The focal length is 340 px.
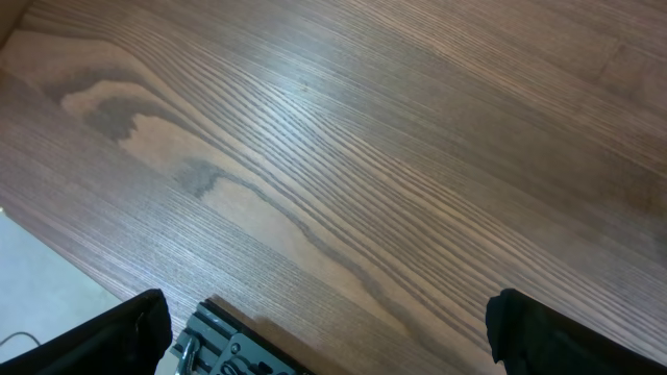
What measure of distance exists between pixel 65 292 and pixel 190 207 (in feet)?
0.58

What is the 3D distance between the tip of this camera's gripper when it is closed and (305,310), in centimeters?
27.6

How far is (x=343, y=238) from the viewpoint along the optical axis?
35.6 cm

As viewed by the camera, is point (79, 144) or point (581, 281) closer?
point (581, 281)

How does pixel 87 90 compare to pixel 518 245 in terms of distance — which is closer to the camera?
pixel 518 245

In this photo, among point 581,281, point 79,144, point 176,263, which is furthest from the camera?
point 79,144

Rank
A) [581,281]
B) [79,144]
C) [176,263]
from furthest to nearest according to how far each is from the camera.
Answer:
[79,144], [176,263], [581,281]

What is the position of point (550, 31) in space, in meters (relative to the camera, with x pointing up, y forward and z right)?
(0.166, 0.354, 0.229)

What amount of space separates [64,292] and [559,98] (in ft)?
1.92

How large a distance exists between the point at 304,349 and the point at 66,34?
0.47m

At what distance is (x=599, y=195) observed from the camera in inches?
13.14

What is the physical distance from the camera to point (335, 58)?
377mm

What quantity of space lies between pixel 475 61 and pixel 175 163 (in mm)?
350

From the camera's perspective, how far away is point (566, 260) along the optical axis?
0.33 m

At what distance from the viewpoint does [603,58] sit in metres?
0.35

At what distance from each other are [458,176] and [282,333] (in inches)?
9.67

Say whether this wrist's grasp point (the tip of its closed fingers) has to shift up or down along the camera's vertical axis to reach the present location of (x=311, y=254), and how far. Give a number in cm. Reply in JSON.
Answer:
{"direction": "down", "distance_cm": 3.6}

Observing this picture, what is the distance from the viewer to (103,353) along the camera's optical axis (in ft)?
0.23

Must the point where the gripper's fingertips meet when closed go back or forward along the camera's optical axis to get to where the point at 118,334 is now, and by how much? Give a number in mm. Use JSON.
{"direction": "back", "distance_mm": 21}

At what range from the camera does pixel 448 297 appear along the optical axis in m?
0.34

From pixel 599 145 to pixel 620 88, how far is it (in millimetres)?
64

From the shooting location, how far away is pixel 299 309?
0.35 meters

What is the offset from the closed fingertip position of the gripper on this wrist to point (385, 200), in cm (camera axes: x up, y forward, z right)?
(2.1, 26.0, 5.4)

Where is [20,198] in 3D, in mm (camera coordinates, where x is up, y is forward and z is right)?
(-12, 403, -378)

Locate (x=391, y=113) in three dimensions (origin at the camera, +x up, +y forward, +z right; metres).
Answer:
(0.081, 0.364, 0.061)

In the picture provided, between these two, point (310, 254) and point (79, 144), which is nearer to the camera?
point (310, 254)

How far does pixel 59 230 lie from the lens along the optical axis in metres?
0.39
